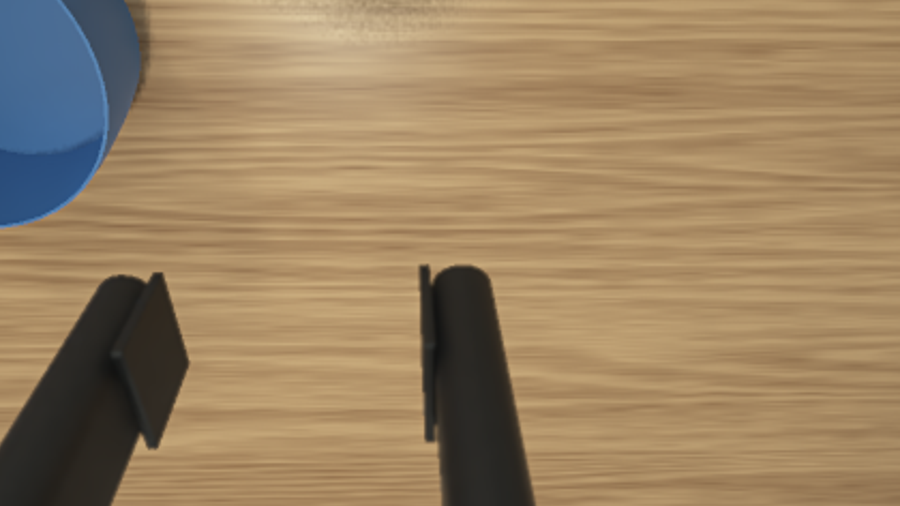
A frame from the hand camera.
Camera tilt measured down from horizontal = 55 degrees
